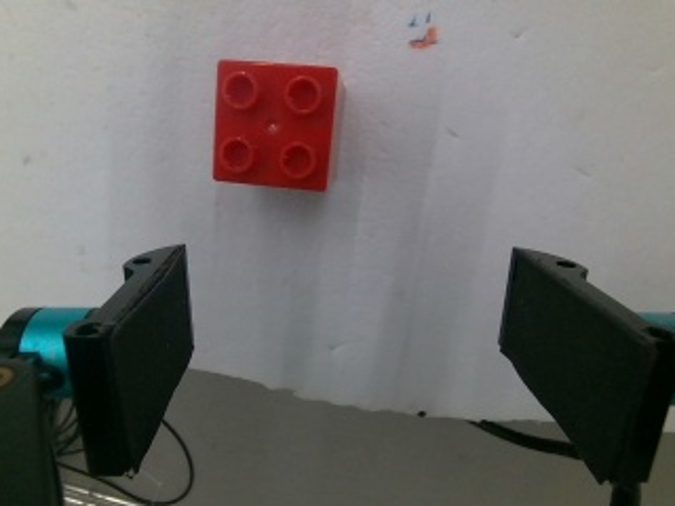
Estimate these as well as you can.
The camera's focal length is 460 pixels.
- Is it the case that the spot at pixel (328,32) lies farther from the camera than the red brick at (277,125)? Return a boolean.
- true
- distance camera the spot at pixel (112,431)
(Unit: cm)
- The camera is 7 cm from the spot at pixel (112,431).
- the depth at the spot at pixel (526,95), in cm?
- I'd say 15 cm.
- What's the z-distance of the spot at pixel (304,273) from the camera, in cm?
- Roughly 16 cm.
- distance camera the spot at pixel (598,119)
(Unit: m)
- I'd estimate 0.15 m.
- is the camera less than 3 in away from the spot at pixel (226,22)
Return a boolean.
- false
